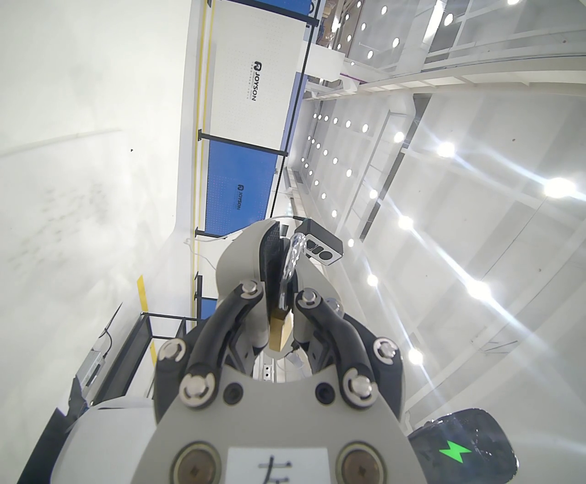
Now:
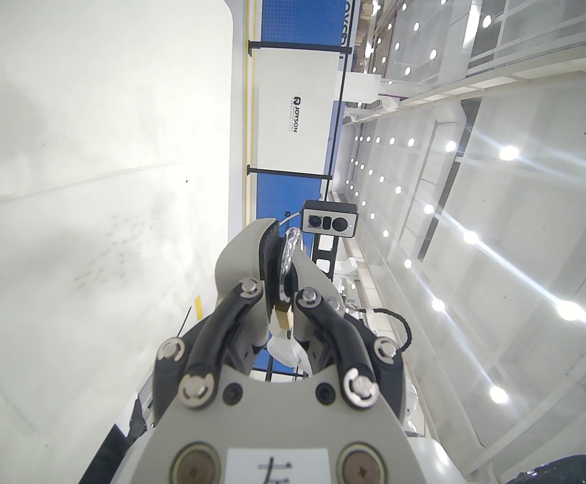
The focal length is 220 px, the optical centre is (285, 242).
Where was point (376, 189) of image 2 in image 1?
[329, 170]
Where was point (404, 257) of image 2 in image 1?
[348, 237]
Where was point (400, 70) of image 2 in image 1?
[363, 53]
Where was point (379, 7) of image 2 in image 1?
out of view
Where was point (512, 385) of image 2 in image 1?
[427, 349]
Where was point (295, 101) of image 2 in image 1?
[256, 67]
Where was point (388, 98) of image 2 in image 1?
[349, 80]
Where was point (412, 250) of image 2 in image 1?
[355, 231]
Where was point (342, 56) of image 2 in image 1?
[309, 26]
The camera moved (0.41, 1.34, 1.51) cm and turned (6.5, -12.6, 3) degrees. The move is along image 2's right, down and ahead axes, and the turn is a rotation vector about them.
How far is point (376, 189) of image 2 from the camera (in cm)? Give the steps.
Same point in image 1: (329, 170)
Lens distortion: small
With the camera's turn undone = (329, 170) rotated by (-6.5, 12.6, -3) degrees = (377, 189)
Shift in x = 377 - 376 = 1 px, too small to triangulate
Depth ≈ 1012.0 cm
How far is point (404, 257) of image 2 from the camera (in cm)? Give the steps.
Same point in image 1: (348, 237)
Lens distortion: small
With the camera's turn undone = (348, 237) rotated by (-6.5, 12.6, -3) degrees = (405, 258)
Shift in x = 405 - 404 = 1 px, too small to triangulate
Depth ≈ 875.8 cm
